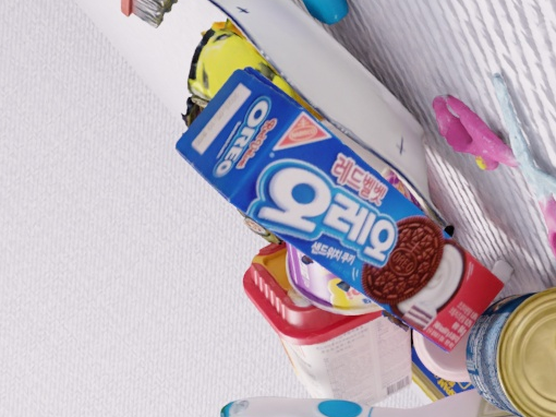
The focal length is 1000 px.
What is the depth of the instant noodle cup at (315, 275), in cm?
68.3
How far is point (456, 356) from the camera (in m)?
0.685
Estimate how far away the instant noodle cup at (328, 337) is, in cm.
77.8
